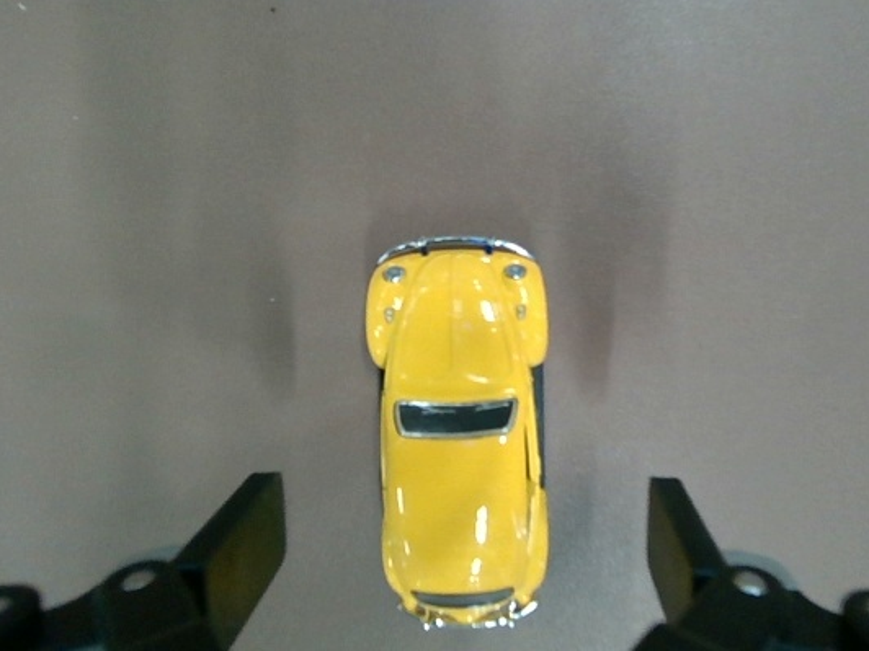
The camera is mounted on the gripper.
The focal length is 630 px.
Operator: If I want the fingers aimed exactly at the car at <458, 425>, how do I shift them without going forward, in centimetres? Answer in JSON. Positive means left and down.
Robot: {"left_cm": 0.3, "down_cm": -2.2}
